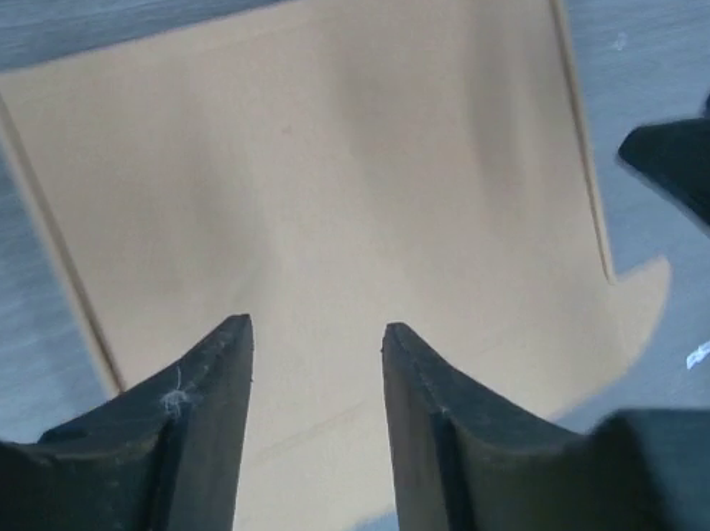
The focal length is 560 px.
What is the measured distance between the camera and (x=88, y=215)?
0.206 metres

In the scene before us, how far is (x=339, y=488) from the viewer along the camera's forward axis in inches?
10.39

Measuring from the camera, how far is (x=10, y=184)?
9.68 inches

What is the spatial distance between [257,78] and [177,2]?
8.0cm

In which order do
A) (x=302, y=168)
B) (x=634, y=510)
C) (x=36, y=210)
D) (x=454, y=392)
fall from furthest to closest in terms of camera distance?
(x=302, y=168) > (x=36, y=210) > (x=454, y=392) > (x=634, y=510)

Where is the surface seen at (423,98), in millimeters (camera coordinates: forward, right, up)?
(257, 31, 76)

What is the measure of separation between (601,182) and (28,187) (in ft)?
1.123

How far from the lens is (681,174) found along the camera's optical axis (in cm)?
17.8

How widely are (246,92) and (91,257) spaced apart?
89 mm

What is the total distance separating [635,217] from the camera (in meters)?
0.403

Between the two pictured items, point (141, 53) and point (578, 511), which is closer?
point (578, 511)

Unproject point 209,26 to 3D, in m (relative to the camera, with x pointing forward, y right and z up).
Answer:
(0.215, -0.057, 0.094)

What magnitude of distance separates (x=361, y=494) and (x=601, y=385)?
15.3cm

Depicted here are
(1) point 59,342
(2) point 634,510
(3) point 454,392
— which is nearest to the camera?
(2) point 634,510

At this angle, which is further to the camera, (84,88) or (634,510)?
(84,88)

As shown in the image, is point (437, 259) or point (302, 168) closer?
point (302, 168)

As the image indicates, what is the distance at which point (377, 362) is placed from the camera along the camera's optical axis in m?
0.262

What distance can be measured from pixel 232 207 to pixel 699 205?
16.3 cm

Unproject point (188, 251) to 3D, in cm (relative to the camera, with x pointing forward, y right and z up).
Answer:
(22.3, -6.7, 0.6)

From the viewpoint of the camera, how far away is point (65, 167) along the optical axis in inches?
7.91

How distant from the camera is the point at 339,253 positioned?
0.249m

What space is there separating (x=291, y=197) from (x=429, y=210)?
0.221 ft

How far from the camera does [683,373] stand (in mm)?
445
